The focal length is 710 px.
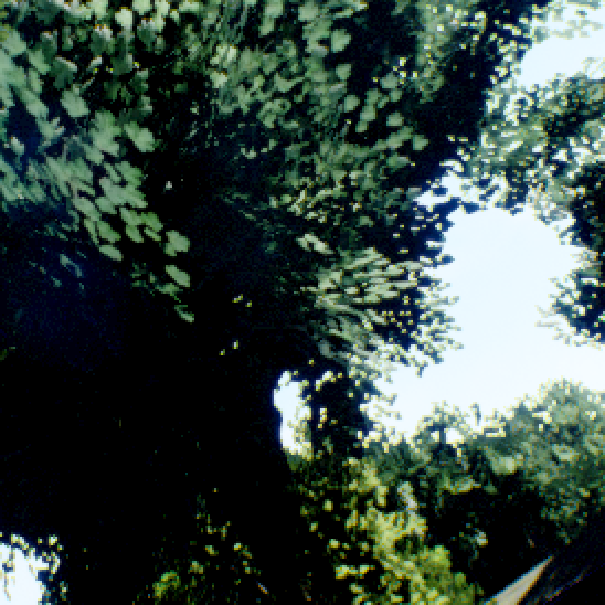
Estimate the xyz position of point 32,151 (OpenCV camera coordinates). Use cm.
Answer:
(-875, -490, 2137)

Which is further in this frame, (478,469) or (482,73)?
(478,469)

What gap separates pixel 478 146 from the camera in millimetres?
31019

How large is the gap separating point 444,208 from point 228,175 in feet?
38.4

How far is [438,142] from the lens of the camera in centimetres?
2911

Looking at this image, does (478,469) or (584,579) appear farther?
(478,469)

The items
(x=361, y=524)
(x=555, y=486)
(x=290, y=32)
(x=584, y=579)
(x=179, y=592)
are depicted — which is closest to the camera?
(x=361, y=524)

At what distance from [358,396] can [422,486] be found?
30.5m

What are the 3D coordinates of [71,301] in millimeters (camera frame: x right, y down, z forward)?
(-4416, -24, 13069)

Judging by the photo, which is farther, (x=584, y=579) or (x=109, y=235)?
(x=584, y=579)

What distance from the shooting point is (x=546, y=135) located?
3216cm

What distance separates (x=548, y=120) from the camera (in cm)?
3059

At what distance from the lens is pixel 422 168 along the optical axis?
32.3m

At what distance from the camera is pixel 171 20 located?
16409mm

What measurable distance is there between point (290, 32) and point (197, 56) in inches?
303

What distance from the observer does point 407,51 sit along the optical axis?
30305mm

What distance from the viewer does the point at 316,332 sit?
1862cm

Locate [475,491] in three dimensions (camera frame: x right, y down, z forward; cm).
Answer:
(1336, 1483, 6449)

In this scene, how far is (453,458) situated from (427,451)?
10.1 feet

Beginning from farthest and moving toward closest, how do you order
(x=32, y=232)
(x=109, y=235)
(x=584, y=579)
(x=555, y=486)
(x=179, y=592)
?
1. (x=555, y=486)
2. (x=179, y=592)
3. (x=584, y=579)
4. (x=32, y=232)
5. (x=109, y=235)

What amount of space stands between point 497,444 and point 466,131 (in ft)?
141

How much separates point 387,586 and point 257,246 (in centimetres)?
854

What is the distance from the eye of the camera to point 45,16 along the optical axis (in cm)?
1107
